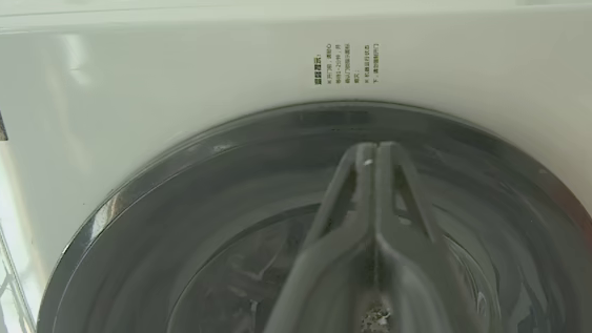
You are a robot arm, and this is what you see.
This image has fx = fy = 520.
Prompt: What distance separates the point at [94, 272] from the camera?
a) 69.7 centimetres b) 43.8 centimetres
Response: b) 43.8 centimetres

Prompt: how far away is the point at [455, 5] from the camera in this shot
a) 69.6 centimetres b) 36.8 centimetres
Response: b) 36.8 centimetres

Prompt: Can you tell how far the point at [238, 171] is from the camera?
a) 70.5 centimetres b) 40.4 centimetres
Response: b) 40.4 centimetres

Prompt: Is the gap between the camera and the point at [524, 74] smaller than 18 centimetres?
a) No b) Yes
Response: a) No

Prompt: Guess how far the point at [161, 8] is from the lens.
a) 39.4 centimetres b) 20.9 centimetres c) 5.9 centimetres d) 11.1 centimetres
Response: a) 39.4 centimetres

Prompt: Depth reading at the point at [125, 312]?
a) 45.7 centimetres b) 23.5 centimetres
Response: a) 45.7 centimetres

